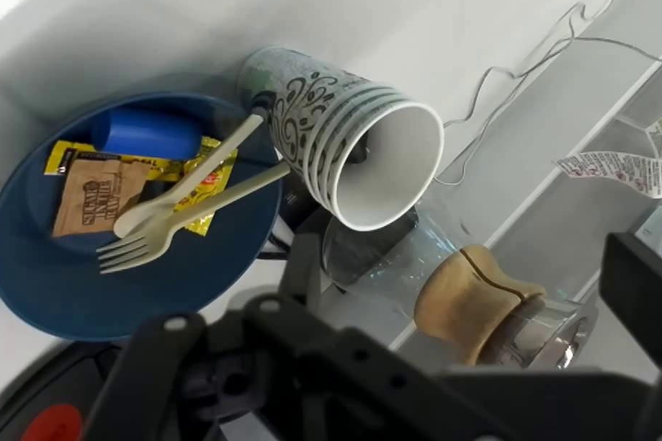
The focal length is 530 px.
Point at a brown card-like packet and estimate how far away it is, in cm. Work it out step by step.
Location: (103, 187)
Opposite edges: (64, 190), (125, 206)
Apparent span = sqrt((125 - 64)^2 + (206 - 190)^2) = 63 px
Real span: about 3.9 cm
Distance from the camera = focal length * real span / apparent span = 530 * 3.9 / 63 = 32.8 cm
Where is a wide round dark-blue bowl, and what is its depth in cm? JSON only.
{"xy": [81, 305], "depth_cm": 34.1}
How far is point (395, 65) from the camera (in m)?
0.482
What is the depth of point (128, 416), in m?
0.084
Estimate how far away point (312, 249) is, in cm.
14.4
